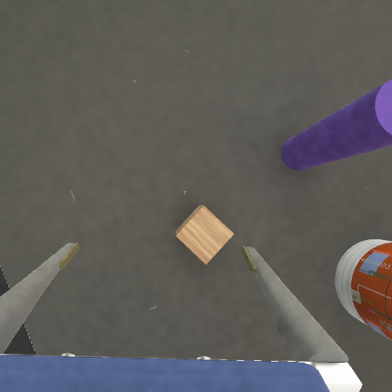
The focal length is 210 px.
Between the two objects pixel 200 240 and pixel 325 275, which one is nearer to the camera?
pixel 200 240

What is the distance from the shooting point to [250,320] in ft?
0.545

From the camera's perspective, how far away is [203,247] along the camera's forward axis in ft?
0.451

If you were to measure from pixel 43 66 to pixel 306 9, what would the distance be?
0.729 feet

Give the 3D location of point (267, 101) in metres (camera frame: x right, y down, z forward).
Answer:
(0.057, -0.077, 0.176)

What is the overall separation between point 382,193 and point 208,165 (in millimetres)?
143

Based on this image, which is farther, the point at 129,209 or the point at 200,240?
the point at 129,209

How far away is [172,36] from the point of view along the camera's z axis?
0.559ft

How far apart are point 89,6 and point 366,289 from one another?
296 millimetres

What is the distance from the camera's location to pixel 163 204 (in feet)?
0.535

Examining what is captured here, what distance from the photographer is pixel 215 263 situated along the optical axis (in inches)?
6.51

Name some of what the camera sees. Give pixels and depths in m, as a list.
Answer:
- block (203, 233): 0.138 m
- cylinder (366, 125): 0.102 m

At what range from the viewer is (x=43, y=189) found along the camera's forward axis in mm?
154

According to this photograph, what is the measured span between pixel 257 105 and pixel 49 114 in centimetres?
16.7

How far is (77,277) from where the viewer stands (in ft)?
0.503

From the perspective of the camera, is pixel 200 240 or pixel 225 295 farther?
pixel 225 295

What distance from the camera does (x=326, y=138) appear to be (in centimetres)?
12.6

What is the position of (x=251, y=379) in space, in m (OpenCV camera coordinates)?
(0.012, 0.041, 0.048)
